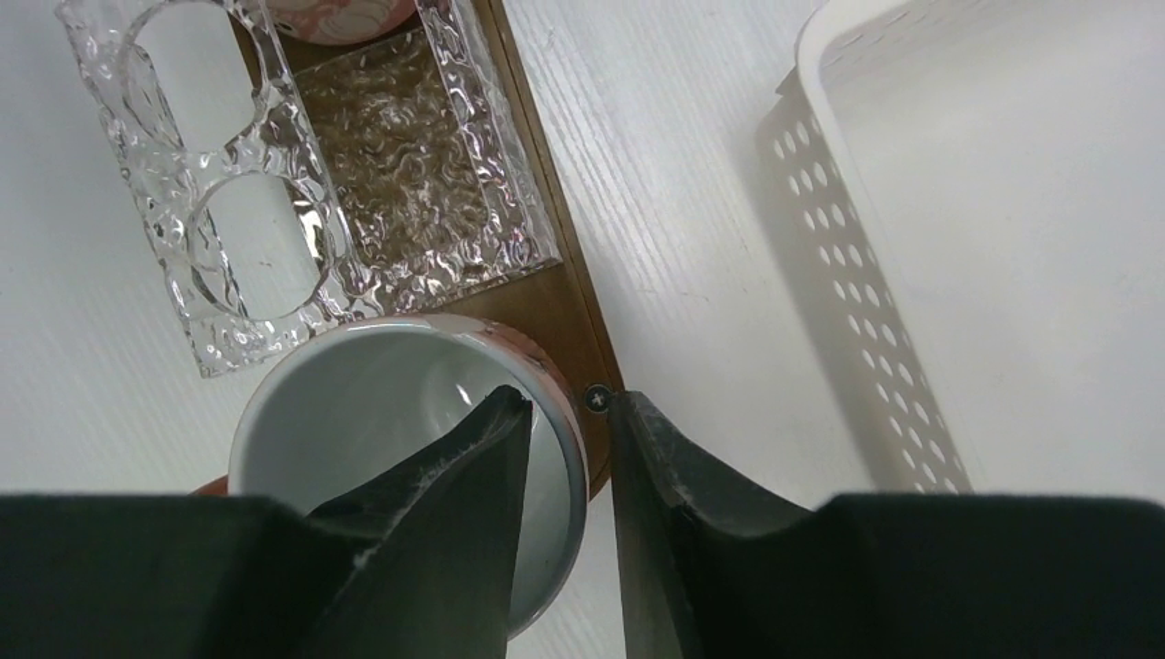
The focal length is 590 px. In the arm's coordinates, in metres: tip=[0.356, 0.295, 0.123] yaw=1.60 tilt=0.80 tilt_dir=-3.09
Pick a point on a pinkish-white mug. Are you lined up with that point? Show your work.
Pinkish-white mug: pixel (371, 413)
Going straight down, the gripper lands at: (568, 399)
Error right in the image ~ -0.058 m
Error up in the image ~ -0.008 m
Image right, in the arm's axes = (cos(yaw), sin(yaw)) = (cos(1.60), sin(1.60)) = (-0.029, 1.000)
Image up, in the arm's axes = (-sin(yaw), cos(yaw)) = (-1.000, -0.029)
Move = error right * image right + error up * image up = -0.058 * (-0.029, 1.000) + (-0.008) * (-1.000, -0.029) = (0.010, -0.058) m
Target = tip + move = (0.356, 0.295) + (0.010, -0.058) = (0.366, 0.237) m
Length of the move = sqrt(0.010**2 + (-0.058)**2) = 0.059 m
Lined up (within 0.02 m)? 0.059 >= 0.02, so no
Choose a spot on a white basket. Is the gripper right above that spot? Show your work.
White basket: pixel (962, 206)
Going straight down, the gripper lands at: (568, 399)
Error right in the image ~ 0.160 m
Error up in the image ~ 0.062 m
Image right, in the arm's axes = (cos(yaw), sin(yaw)) = (cos(1.60), sin(1.60)) = (-0.029, 1.000)
Image up, in the arm's axes = (-sin(yaw), cos(yaw)) = (-1.000, -0.029)
Move = error right * image right + error up * image up = 0.160 * (-0.029, 1.000) + 0.062 * (-1.000, -0.029) = (-0.067, 0.158) m
Target = tip + move = (0.356, 0.295) + (-0.067, 0.158) = (0.289, 0.453) m
Length of the move = sqrt((-0.067)**2 + 0.158**2) = 0.172 m
Lined up (within 0.02 m)? 0.172 >= 0.02, so no
